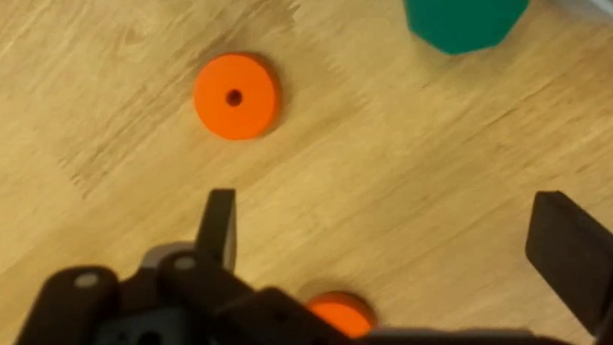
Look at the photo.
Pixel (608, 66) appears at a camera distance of 0.213 meters.
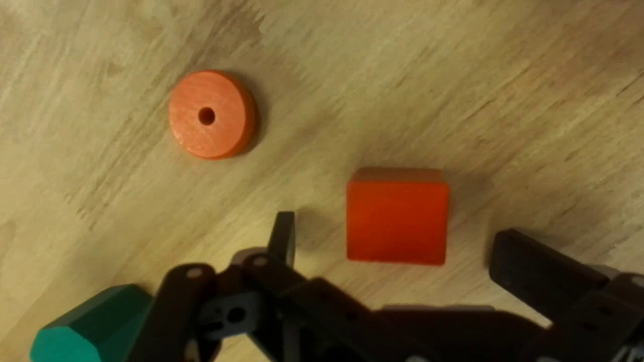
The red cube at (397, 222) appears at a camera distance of 0.121 meters.
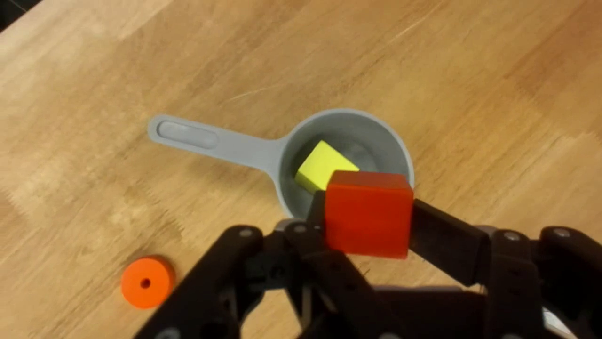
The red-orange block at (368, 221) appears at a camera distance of 0.136 meters.
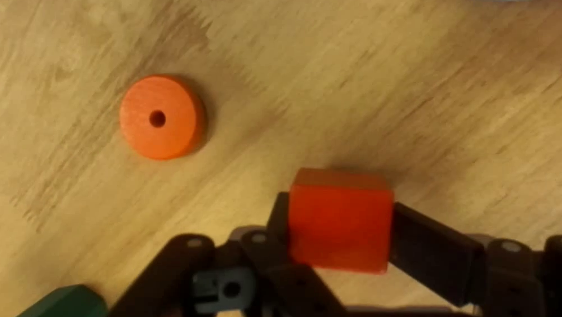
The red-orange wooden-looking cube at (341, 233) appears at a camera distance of 0.137 meters.
